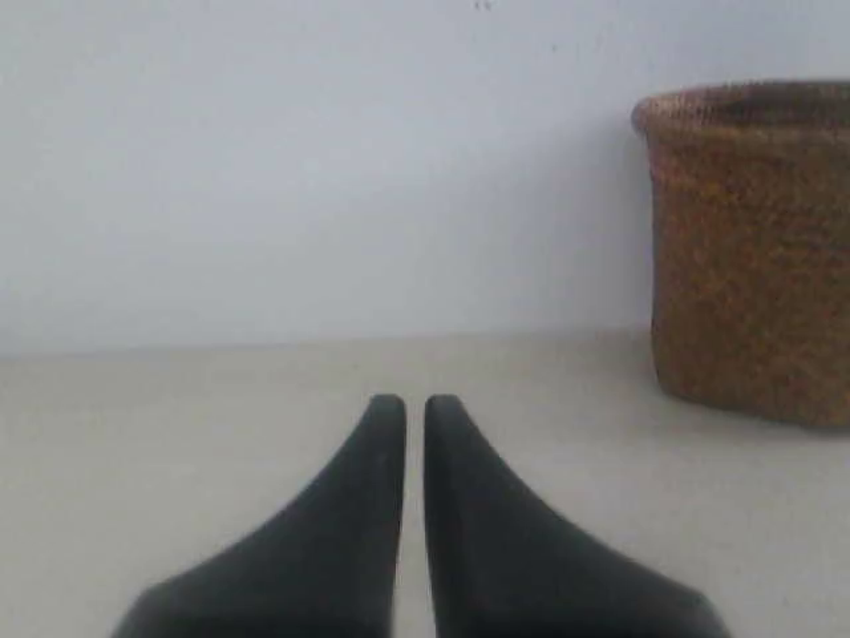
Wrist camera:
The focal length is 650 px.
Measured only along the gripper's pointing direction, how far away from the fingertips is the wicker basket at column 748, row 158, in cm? 32.5 centimetres
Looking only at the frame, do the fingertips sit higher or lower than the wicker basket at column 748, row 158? lower
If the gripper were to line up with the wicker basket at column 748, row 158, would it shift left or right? right
